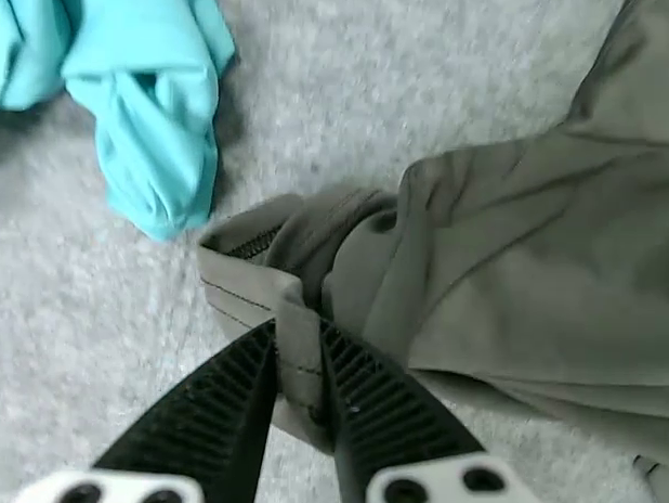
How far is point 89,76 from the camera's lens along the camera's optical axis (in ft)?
0.60

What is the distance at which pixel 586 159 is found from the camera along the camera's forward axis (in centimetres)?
19.9

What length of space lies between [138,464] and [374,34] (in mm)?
188

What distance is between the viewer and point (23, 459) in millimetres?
253

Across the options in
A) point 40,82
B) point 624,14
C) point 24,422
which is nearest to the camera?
point 40,82

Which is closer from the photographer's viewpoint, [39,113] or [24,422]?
[39,113]

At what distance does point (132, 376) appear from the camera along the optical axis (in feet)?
0.80

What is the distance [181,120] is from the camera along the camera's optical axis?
0.600 ft

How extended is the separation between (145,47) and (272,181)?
75 mm

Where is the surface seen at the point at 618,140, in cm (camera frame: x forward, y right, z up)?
(19.9, 11.3, 4.4)

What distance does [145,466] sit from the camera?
80 mm

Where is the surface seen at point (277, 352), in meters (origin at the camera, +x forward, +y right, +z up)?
(0.121, -0.014, -0.025)

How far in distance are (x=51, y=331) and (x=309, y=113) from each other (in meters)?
0.16

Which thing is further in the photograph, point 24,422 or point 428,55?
point 24,422

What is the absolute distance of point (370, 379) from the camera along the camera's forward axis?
10.4cm

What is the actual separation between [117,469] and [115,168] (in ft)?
0.44

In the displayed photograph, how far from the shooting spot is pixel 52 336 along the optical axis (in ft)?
0.78
